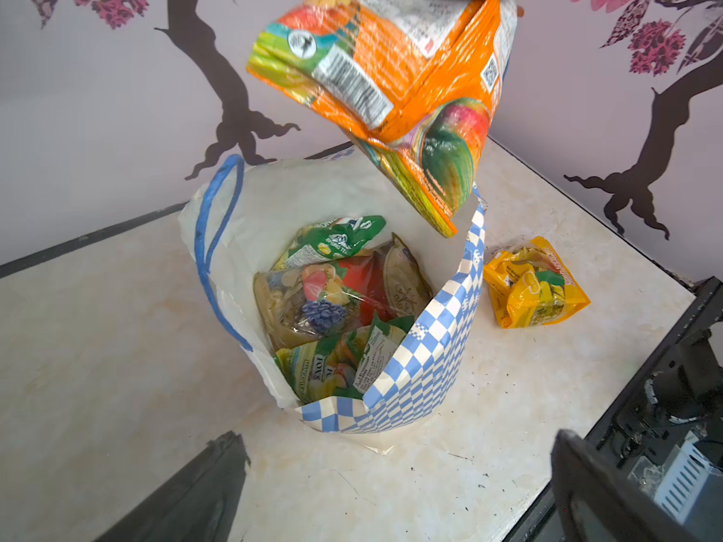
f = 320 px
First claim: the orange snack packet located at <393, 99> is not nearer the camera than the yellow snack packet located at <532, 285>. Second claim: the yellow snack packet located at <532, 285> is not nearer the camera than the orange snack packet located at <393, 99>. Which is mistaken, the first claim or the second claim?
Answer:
the first claim
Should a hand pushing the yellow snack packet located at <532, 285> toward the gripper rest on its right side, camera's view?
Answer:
yes
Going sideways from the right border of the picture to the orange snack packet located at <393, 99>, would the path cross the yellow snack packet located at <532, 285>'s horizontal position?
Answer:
yes
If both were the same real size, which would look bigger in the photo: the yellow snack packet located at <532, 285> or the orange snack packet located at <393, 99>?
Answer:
the orange snack packet
